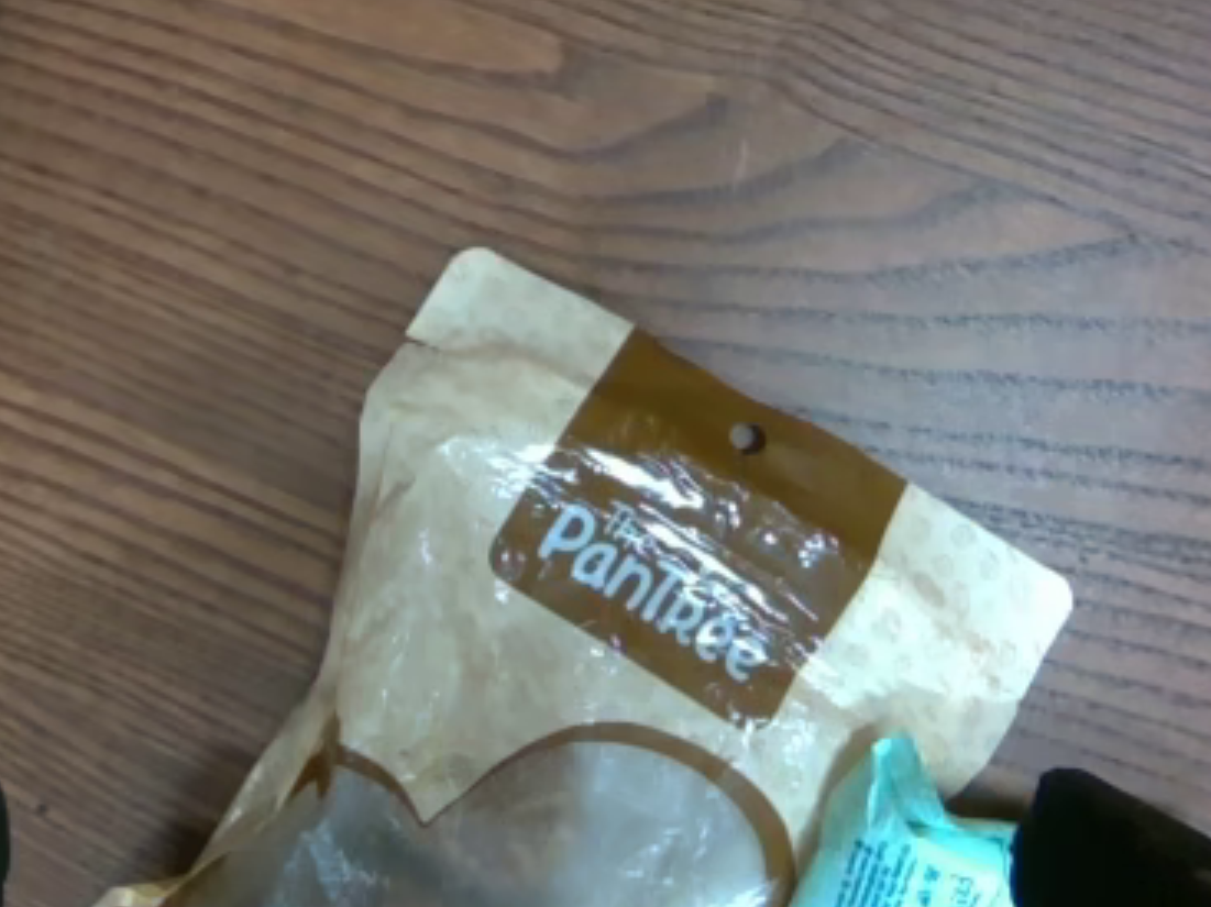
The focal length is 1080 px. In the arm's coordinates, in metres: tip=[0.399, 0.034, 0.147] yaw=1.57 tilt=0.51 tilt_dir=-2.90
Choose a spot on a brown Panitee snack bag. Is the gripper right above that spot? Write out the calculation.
Brown Panitee snack bag: at (661, 605)
Where the gripper would land: (573, 626)
Error right in the picture ≈ 0.018 m
Error up in the picture ≈ 0.005 m
Picture right, in the arm's axes = (cos(yaw), sin(yaw)) = (cos(1.57), sin(1.57)) = (0.001, 1.000)
Picture up, in the arm's axes = (-sin(yaw), cos(yaw)) = (-1.000, 0.001)
Move = error right * picture right + error up * picture up = 0.018 * (0.001, 1.000) + 0.005 * (-1.000, 0.001) = (-0.005, 0.018) m
Target = tip + move = (0.399, 0.034) + (-0.005, 0.018) = (0.394, 0.052) m
Distance to move = sqrt((-0.005)^2 + 0.018^2) = 0.019 m
Lined up (within 0.02 m)? 0.019 < 0.02, so yes
